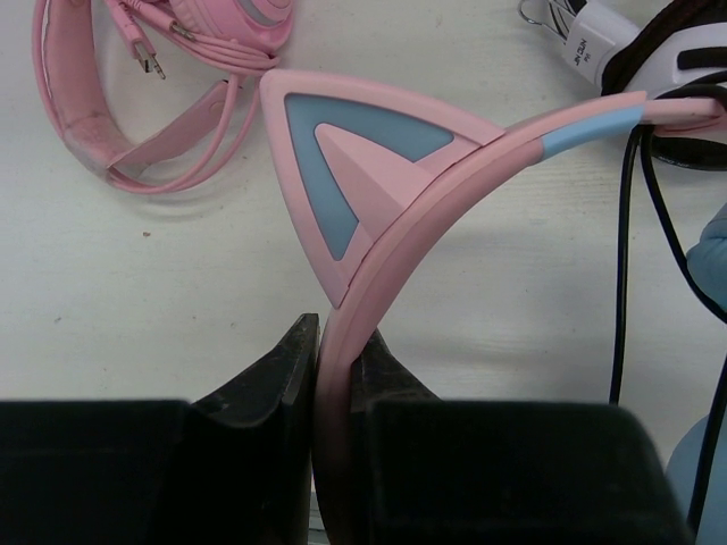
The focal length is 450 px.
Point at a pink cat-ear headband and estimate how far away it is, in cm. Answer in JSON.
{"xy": [382, 165], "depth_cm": 9.6}
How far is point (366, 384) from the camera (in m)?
0.09
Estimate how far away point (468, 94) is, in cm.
30.6
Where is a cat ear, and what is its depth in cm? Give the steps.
Location: (359, 147)
Opposite edges: (268, 74), (406, 207)
Apparent size = √((406 − 268)² + (207 − 74)²) = 192 px
Real size ≈ 4.1 cm
Depth = focal length × real size ÷ apparent size = 450 × 4.1 ÷ 192 = 9.6 cm
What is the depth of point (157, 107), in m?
0.35
